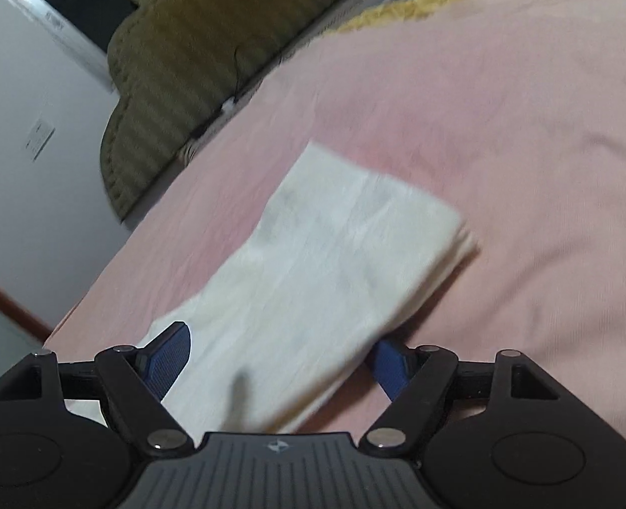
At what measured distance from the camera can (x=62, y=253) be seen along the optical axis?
4.883 ft

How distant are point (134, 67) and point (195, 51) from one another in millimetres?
262

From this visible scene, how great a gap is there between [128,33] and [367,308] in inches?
62.70

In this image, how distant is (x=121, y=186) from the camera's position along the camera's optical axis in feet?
4.711

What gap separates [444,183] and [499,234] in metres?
0.053

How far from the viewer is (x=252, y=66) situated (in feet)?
4.574

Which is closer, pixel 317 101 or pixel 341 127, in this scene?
pixel 341 127

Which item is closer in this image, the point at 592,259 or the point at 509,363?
the point at 509,363

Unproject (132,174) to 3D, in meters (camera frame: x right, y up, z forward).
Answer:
(-0.766, 0.341, 1.429)

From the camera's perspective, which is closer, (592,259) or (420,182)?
(592,259)

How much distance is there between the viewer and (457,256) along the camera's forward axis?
14.2 centimetres

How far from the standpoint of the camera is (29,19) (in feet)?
3.386

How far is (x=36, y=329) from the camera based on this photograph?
5.003 feet

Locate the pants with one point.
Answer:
[347, 247]

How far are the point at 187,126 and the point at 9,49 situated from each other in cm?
97.4

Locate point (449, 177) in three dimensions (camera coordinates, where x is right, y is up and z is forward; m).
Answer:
(0.072, 0.040, 0.184)

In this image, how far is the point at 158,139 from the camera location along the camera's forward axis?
140.6 centimetres

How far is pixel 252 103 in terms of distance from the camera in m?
0.715
